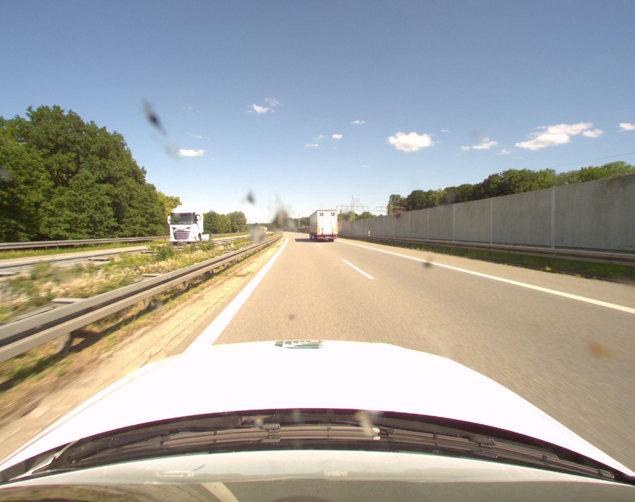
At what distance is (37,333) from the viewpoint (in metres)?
2.62

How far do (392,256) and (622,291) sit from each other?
10.1m

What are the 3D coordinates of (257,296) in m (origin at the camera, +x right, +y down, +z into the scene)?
(-1.45, 1.04, 6.99)

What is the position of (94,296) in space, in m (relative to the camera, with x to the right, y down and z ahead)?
(-2.60, 0.52, 3.29)

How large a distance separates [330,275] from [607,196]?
33.8ft

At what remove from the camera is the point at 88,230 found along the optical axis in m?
39.6

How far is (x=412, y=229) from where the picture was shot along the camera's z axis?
94.2ft

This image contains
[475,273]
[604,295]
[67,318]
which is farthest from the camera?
[475,273]

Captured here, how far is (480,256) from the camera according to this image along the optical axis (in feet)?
51.0

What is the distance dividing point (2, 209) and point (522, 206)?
56.5m

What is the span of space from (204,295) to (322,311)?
337 cm

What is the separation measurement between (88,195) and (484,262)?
49.1m

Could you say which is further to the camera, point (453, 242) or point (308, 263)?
point (453, 242)

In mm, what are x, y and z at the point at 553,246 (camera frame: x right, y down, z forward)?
(10045, -226, 13620)

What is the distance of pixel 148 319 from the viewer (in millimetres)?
4829

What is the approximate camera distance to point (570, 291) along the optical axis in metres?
7.54

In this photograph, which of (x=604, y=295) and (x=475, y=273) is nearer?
(x=604, y=295)

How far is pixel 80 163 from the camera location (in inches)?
1967

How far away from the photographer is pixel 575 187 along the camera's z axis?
12457 millimetres

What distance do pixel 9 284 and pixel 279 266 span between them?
32.4 ft

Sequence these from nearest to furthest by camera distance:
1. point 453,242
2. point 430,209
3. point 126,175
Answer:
point 453,242 → point 430,209 → point 126,175

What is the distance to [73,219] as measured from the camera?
127 ft

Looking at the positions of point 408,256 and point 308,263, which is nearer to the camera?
point 308,263
